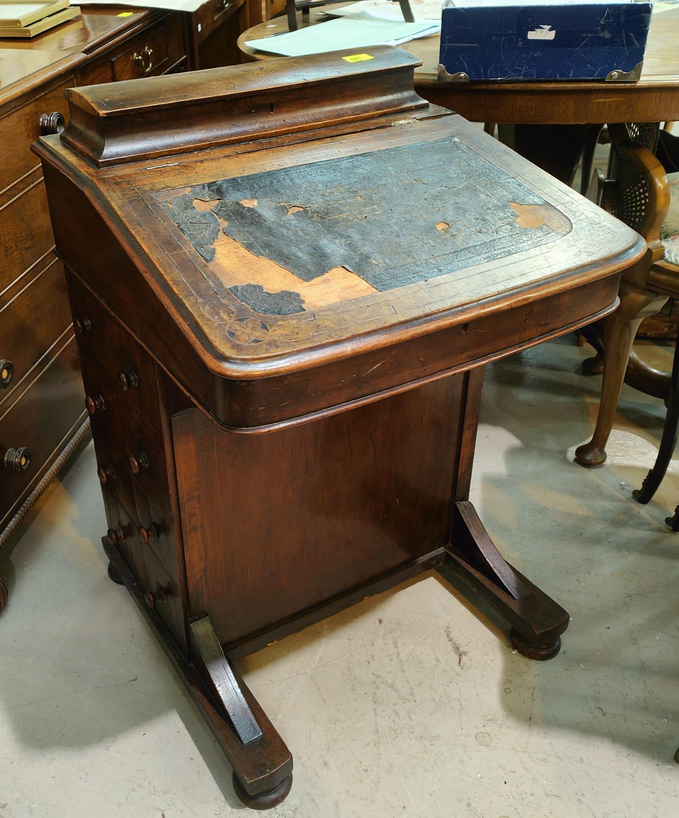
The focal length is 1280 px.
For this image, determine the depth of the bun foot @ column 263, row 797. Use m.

1.42 m

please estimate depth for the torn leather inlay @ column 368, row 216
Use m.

1.27 m

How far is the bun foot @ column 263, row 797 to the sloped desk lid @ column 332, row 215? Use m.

0.65 m

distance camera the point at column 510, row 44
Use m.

1.57 m

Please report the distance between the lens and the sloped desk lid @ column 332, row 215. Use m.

1.26 m

